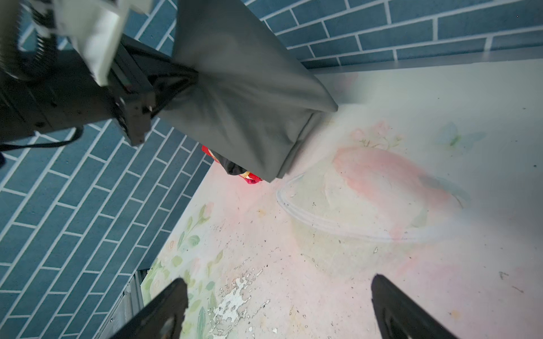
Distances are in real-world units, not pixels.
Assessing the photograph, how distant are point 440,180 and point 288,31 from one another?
433 millimetres

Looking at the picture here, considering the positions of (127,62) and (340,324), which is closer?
(127,62)

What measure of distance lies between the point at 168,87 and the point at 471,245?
35.5 cm

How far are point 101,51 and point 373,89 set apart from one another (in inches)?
14.99

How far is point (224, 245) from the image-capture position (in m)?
0.421

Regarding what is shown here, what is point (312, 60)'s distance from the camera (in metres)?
0.497

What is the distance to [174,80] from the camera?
0.671 feet

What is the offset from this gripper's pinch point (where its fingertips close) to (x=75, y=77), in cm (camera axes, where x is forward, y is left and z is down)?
(3.9, 13.8, -11.5)

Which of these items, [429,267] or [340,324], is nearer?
[429,267]

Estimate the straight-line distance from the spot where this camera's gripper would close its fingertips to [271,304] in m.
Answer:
0.251

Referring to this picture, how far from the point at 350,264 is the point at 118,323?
2.265 ft

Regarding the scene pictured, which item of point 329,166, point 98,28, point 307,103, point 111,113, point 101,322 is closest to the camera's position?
point 98,28

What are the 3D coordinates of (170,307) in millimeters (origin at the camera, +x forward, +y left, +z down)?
(79, 44, 51)

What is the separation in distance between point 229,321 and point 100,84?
364 millimetres

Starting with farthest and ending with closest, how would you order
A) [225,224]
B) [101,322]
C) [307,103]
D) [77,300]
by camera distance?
[101,322] → [77,300] → [225,224] → [307,103]

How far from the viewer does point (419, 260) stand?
0.221 m

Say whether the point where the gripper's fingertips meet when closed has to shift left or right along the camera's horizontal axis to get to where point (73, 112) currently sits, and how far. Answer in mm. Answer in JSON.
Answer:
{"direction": "left", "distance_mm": 149}

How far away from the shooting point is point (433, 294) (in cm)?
20.2

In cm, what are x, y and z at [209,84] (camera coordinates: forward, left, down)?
(24.4, 8.5, -11.0)

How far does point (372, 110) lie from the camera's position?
0.337 meters

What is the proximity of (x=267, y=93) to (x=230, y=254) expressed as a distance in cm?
30.2

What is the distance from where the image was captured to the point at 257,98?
279 mm

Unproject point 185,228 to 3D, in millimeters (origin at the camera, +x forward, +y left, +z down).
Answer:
(540, 254, 139)

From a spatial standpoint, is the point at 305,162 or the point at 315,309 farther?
the point at 305,162

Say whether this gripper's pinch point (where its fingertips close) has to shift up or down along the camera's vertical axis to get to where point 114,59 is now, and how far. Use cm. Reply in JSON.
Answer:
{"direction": "up", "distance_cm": 13.3}

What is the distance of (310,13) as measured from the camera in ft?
1.265

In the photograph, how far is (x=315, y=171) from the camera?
0.357 m
